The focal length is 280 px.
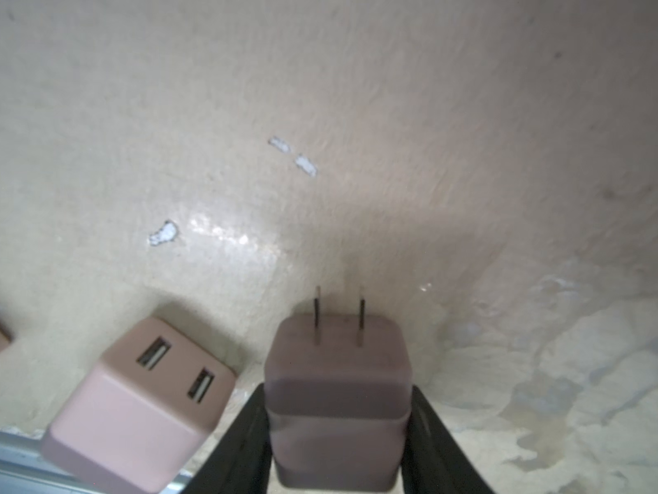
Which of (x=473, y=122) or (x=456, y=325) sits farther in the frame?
(x=456, y=325)

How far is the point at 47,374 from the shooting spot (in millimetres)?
117

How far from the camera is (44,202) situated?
3.67 inches

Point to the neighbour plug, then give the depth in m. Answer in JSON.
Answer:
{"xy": [140, 401], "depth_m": 0.083}

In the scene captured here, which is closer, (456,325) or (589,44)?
(589,44)

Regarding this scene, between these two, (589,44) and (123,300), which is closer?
(589,44)

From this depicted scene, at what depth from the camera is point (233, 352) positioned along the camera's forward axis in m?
0.107

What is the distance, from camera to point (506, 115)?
75 mm

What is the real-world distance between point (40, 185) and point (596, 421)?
0.707 ft

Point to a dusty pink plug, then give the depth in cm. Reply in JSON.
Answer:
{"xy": [338, 359], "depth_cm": 7.8}

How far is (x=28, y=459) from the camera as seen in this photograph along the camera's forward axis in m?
0.134

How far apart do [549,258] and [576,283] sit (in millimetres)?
14

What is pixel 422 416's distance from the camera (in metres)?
0.077

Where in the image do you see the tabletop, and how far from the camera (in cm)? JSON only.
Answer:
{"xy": [375, 127], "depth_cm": 7.9}

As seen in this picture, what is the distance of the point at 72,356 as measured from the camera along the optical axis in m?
0.113

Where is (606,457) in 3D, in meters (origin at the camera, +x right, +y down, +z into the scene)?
(0.117, 0.082, 0.112)

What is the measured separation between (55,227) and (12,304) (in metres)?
0.038

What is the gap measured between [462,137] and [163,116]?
86 mm

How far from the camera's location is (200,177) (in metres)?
0.087

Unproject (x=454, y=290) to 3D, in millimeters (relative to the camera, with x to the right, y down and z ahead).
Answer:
(43, 14, 93)
